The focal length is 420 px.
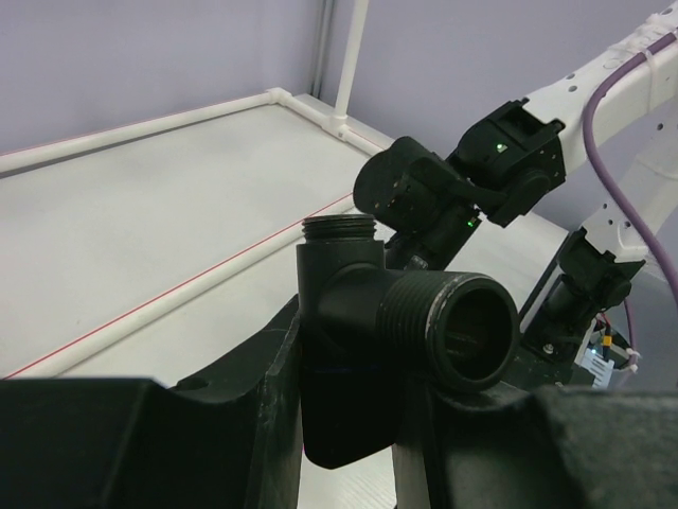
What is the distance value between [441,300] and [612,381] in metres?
0.607

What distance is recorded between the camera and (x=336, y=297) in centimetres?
9.8

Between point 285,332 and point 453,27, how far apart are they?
0.894 meters

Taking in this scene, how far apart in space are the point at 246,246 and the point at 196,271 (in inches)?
3.32

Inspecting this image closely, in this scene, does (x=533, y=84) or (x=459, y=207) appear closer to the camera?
(x=459, y=207)

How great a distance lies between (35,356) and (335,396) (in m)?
0.459

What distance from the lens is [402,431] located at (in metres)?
0.108

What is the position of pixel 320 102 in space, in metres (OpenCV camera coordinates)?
(-0.062, -0.392, 1.061)

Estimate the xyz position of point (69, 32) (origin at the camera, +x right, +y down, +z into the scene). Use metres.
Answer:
(-0.419, -0.339, 0.623)

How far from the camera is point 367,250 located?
4.10 inches

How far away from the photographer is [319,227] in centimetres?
10.6

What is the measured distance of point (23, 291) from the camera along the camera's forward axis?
0.479 metres

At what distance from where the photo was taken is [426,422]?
7.7 centimetres

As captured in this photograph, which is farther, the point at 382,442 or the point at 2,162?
the point at 2,162

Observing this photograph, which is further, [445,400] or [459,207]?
[459,207]

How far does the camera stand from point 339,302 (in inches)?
3.77

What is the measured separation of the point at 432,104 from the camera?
92.2cm

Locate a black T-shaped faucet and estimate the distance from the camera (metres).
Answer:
[403,318], 0.075 metres
